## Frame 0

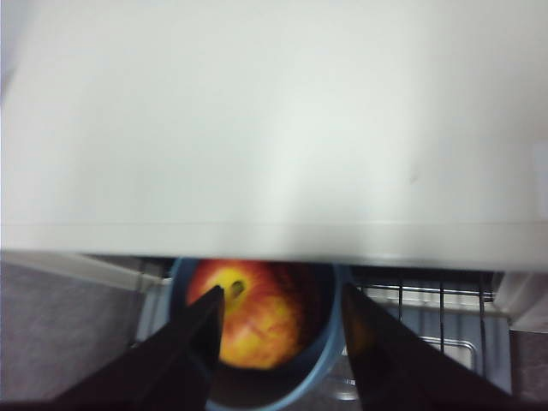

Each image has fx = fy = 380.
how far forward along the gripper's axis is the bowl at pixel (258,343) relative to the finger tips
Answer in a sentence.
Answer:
Measured along the approach axis, the fingertips are short of the bowl at pixel (258,343) by 3.8 centimetres.
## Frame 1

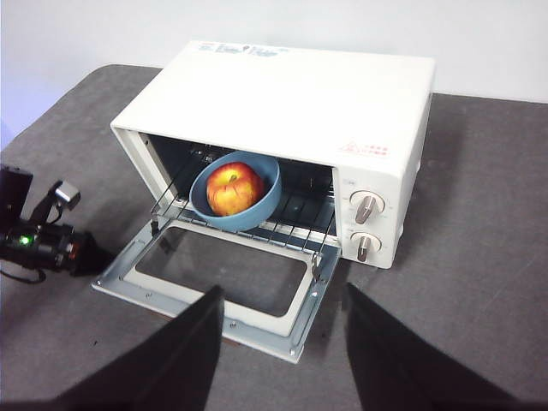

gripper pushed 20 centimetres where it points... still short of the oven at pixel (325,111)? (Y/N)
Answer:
Y
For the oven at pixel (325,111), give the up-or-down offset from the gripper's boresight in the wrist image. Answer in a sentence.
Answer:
Relative to where the jaws point in the wrist view, the oven at pixel (325,111) is 1.3 centimetres up.
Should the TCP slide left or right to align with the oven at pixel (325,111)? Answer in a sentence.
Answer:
From the hand's current position, the oven at pixel (325,111) is to the right.
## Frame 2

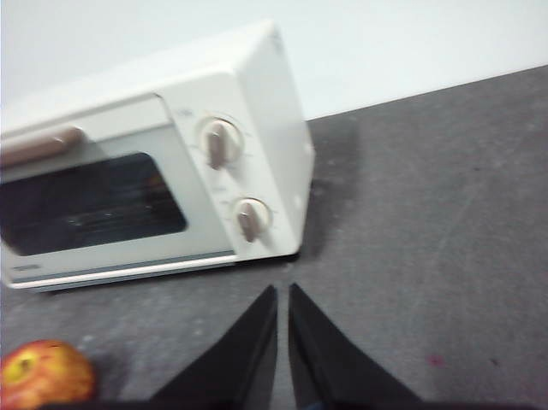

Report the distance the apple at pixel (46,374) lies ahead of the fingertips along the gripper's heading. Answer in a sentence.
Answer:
The approach depth from the fingertips to the apple at pixel (46,374) is about 11.5 centimetres.
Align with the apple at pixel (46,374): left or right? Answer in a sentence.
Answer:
Relative to the gripper, the apple at pixel (46,374) is on the left.
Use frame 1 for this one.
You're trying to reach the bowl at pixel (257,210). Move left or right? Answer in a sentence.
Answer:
With respect to the fingers, the bowl at pixel (257,210) is located on the left.
